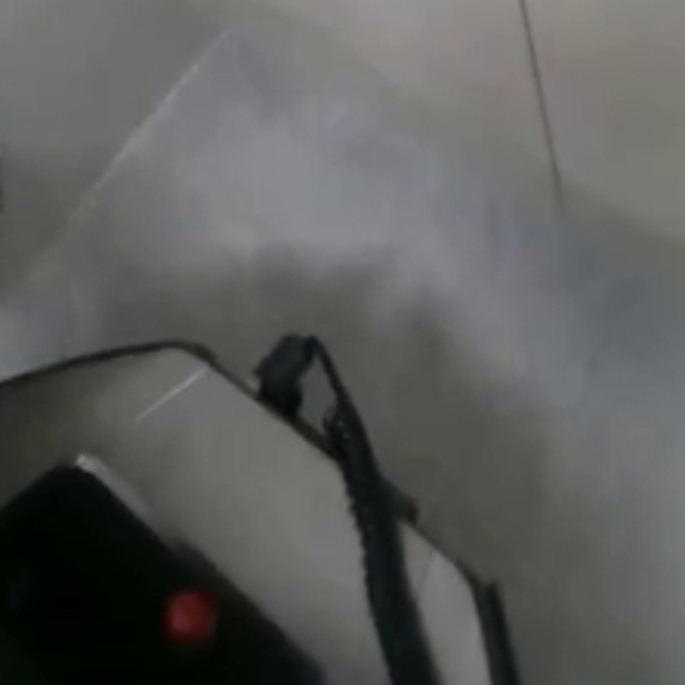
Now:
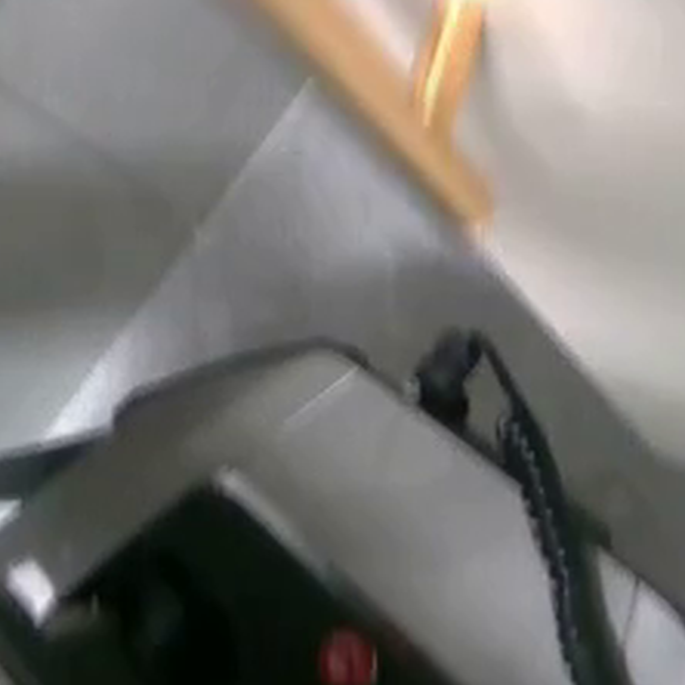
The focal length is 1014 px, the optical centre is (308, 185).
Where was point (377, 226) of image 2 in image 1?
[228, 238]
